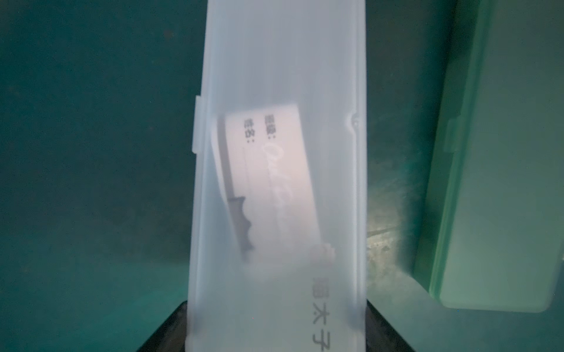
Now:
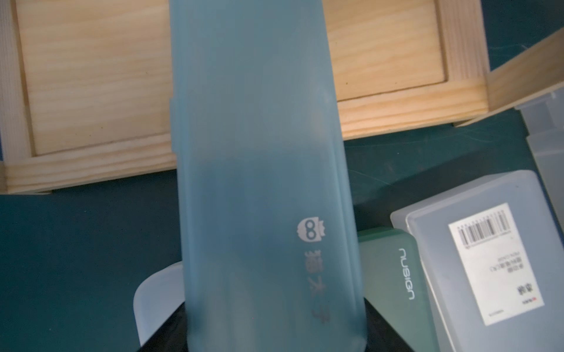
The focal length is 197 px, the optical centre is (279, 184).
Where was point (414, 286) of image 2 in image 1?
out of view
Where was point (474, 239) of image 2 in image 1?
out of view
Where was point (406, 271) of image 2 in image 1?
out of view
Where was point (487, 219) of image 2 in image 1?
out of view
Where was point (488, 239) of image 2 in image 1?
out of view
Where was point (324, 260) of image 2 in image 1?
moved
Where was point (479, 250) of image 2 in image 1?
out of view
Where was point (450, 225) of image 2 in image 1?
out of view
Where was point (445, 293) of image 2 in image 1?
out of view
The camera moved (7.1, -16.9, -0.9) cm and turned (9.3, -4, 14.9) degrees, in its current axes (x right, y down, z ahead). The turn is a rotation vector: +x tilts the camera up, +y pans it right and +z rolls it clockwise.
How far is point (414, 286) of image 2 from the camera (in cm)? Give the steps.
In image 1: out of view, so can't triangulate
Estimated depth ~ 11.1 cm
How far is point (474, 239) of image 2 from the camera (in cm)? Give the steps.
In image 1: out of view, so can't triangulate
Estimated depth ~ 10.9 cm
